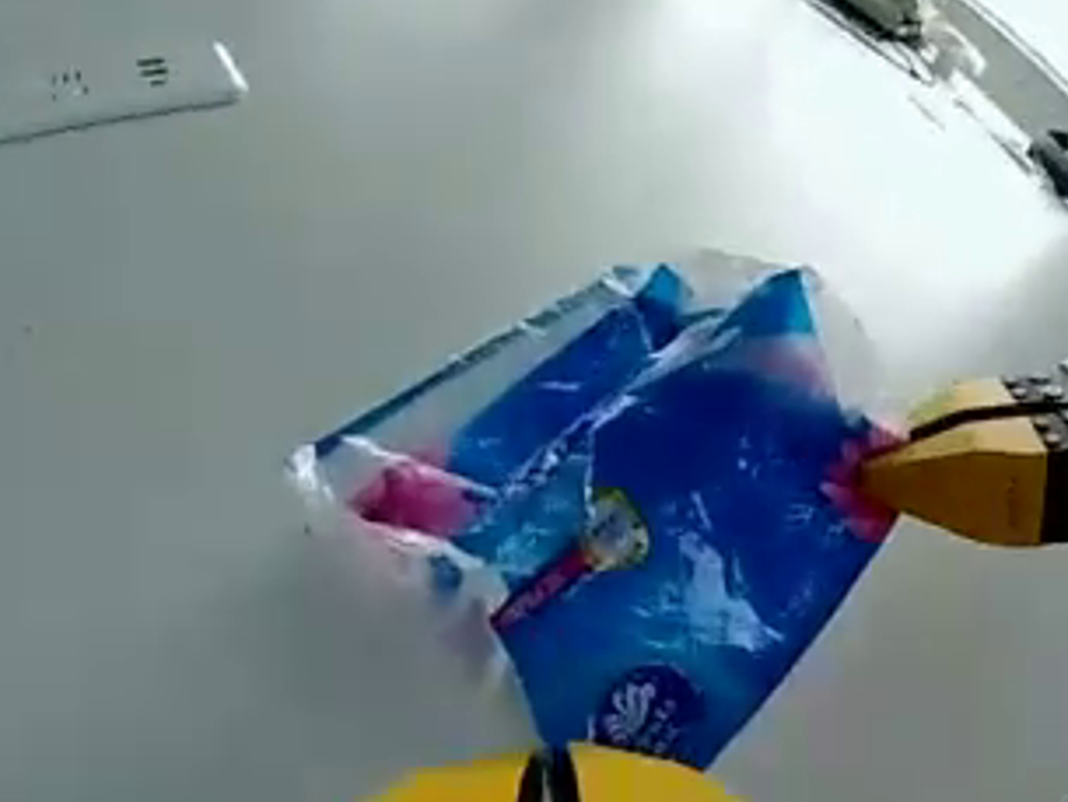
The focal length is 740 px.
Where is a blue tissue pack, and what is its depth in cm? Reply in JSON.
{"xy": [625, 474], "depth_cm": 14.8}
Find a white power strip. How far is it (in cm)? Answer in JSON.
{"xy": [57, 106], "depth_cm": 23.8}
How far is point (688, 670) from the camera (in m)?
0.13
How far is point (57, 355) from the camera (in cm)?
18.5
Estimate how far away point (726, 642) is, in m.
0.14
